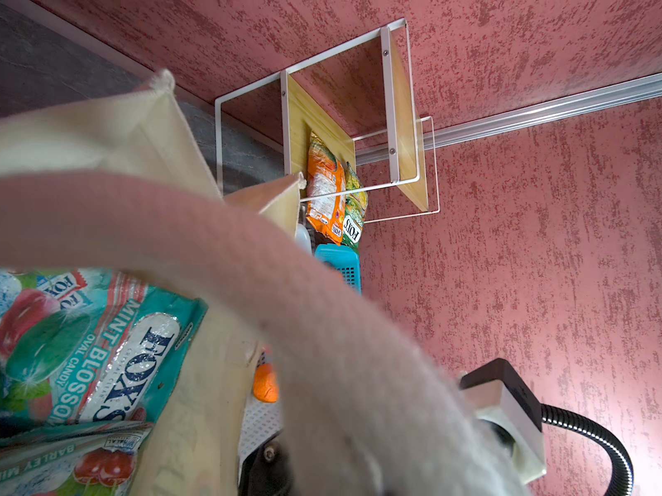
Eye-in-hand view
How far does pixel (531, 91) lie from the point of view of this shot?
55.3cm
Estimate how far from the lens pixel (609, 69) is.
49.5cm
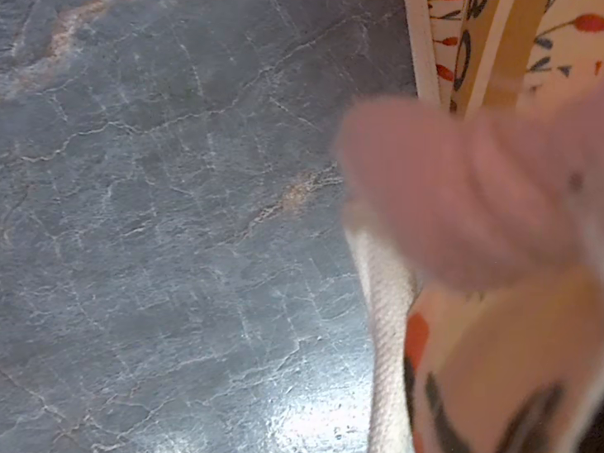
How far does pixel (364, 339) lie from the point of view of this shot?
30.9cm
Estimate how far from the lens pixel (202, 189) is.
29.2cm
